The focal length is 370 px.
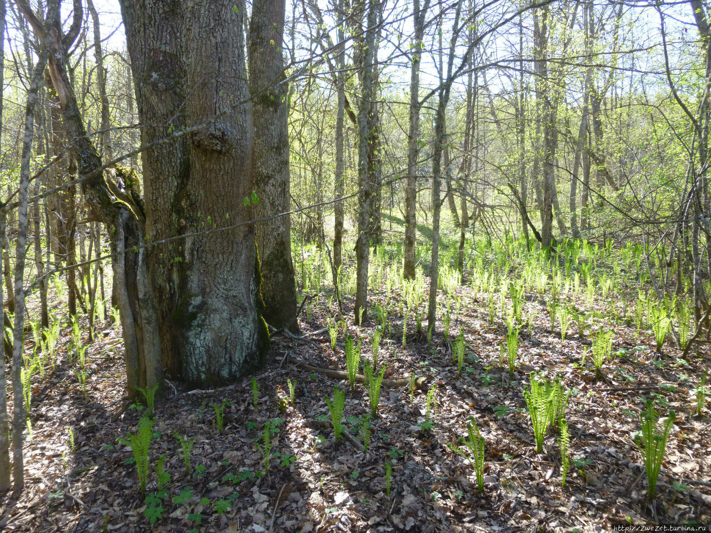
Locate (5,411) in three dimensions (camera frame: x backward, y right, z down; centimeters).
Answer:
(-209, -197, 81)

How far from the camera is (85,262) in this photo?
1894mm

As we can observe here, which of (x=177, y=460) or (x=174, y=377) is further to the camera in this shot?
(x=174, y=377)

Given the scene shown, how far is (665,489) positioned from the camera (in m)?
2.02

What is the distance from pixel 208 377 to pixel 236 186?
1631mm

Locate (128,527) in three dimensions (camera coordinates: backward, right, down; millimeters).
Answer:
(-2027, -1237, 1422)

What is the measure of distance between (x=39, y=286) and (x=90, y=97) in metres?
3.43

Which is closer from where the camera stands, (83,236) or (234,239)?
(234,239)

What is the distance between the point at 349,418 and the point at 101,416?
202 centimetres

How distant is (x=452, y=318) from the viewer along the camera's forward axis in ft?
15.4

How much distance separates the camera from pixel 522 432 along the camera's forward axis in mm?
2555

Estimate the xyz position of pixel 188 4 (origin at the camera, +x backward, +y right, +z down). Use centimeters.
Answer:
(-282, -127, -199)

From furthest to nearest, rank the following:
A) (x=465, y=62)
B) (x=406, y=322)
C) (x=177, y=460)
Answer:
(x=406, y=322)
(x=465, y=62)
(x=177, y=460)

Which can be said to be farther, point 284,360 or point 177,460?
point 284,360

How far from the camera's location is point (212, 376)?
3.17 metres

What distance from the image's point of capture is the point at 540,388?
230 cm

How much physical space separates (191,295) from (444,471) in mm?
2299

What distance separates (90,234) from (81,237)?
105 centimetres

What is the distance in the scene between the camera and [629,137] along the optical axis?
8180 mm

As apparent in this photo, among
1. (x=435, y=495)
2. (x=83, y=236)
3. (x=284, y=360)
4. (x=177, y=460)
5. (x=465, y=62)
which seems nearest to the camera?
(x=435, y=495)

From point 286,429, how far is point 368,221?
7.69 feet

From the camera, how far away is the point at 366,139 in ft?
13.2

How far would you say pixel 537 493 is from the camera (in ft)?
6.82
